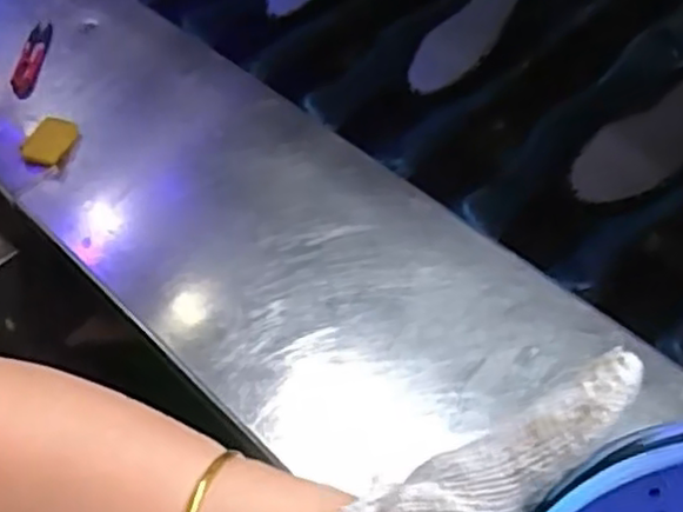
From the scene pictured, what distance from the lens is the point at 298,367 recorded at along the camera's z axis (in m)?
0.577

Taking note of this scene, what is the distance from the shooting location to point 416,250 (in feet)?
2.065

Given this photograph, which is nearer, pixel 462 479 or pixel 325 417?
pixel 462 479

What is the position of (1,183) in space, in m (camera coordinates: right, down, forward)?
(-0.293, -0.063, 0.668)

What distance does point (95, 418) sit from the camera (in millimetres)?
333

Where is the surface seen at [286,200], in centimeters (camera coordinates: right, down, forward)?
(-4.7, -4.6, 65.6)

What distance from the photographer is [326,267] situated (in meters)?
0.621

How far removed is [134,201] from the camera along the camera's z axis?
663mm

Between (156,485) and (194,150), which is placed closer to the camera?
(156,485)

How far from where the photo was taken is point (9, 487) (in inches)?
12.19

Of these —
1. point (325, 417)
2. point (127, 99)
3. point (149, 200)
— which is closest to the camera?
point (325, 417)

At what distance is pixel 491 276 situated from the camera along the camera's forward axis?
61.4cm

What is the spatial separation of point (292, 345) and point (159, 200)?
0.585 feet

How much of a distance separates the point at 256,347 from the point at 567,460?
34.1 cm

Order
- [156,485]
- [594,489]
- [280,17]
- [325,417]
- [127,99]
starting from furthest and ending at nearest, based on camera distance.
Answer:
1. [280,17]
2. [127,99]
3. [325,417]
4. [156,485]
5. [594,489]

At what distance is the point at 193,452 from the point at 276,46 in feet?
1.960

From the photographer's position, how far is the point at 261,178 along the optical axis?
0.674m

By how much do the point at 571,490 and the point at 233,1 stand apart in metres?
0.721

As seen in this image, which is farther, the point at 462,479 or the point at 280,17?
the point at 280,17

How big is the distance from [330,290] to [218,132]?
195 mm

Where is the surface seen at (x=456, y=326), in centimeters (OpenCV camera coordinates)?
(8.0, 4.8, 58.6)

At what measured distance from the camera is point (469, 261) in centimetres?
62.3

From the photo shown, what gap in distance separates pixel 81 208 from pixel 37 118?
0.131 metres
